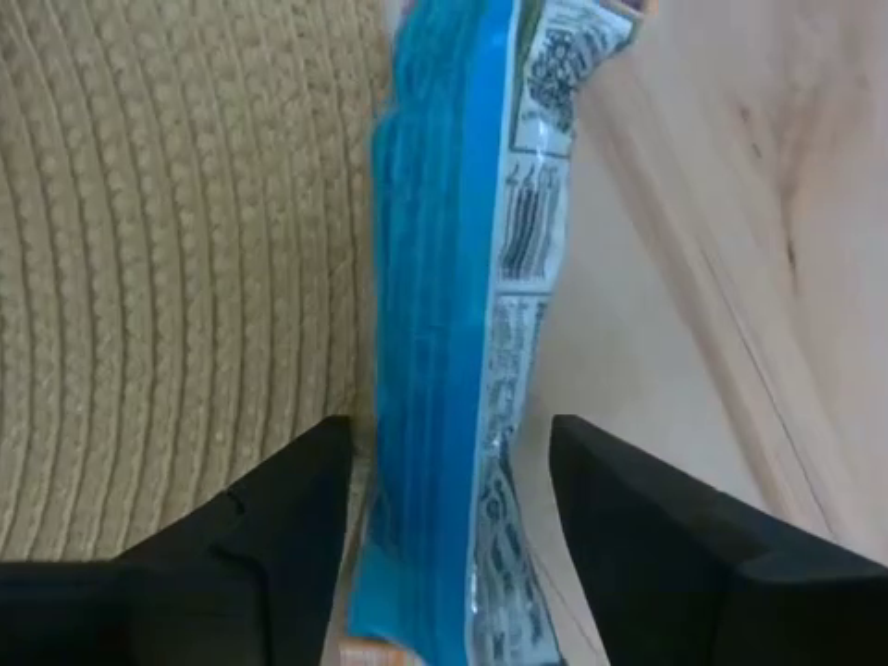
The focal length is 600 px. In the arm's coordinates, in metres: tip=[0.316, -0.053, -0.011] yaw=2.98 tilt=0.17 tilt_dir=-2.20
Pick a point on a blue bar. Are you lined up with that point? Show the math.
Blue bar: pixel (448, 315)
Spot straight below the gripper: (453, 438)
Gap right in the image ≈ -0.005 m
Gap up in the image ≈ 0.026 m
Image right, in the arm's axes = (cos(yaw), sin(yaw)) = (cos(2.98), sin(2.98)) = (-0.987, 0.161)
Image up, in the arm's axes = (-sin(yaw), cos(yaw)) = (-0.161, -0.987)
Move = gap right × image right + gap up × image up = -0.005 × (-0.987, 0.161) + 0.026 × (-0.161, -0.987) = (0.001, -0.026) m
Goal = tip + move = (0.316, -0.053) + (0.001, -0.026) = (0.317, -0.079) m
Distance to move = √(0.001² + (-0.026)²) = 0.026 m
Lined up (within 0.02 m)? 0.026 ≥ 0.02, so no
